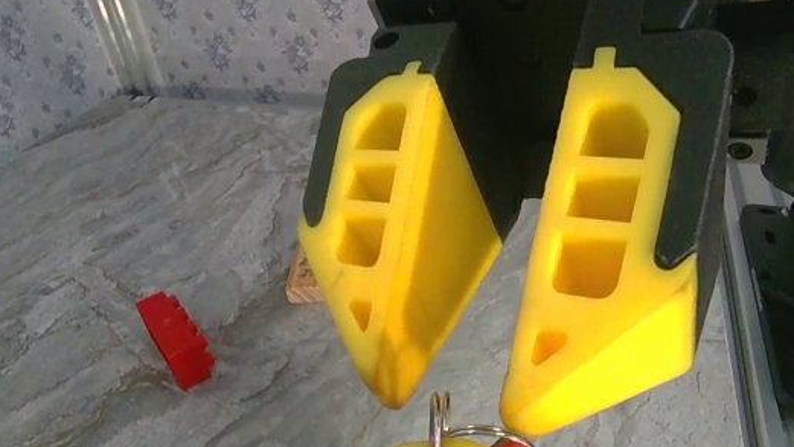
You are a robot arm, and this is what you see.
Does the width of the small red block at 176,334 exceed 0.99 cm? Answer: Yes.
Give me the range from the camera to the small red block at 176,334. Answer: 36.6 cm.
